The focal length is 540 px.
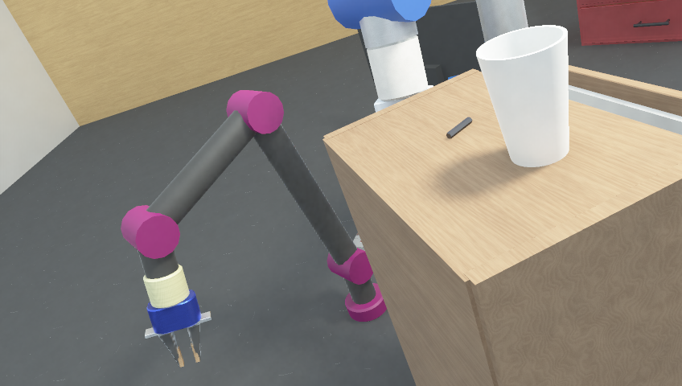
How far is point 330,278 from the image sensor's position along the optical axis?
128.6cm

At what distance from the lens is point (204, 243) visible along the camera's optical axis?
165.1 centimetres

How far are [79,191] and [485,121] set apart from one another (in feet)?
7.770

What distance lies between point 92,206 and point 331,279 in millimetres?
1433

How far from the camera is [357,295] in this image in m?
1.104

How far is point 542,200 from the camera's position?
1.352ft

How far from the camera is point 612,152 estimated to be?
1.433 feet

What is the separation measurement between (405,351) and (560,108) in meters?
0.502

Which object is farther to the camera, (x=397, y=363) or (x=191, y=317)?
(x=397, y=363)

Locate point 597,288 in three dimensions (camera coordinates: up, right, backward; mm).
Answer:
(-70, 189, -395)

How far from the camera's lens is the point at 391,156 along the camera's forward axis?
0.563 metres

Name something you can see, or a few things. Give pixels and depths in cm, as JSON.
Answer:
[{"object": "cup", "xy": [530, 92], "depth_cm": 41.4}]

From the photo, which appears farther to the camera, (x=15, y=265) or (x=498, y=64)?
(x=15, y=265)

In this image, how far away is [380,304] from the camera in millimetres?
1106

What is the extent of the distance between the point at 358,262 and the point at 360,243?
28.0cm

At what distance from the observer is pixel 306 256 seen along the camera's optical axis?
1401 millimetres

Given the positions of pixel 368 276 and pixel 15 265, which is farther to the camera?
pixel 15 265

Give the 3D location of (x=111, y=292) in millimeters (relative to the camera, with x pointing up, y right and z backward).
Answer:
(-293, -677, -1579)
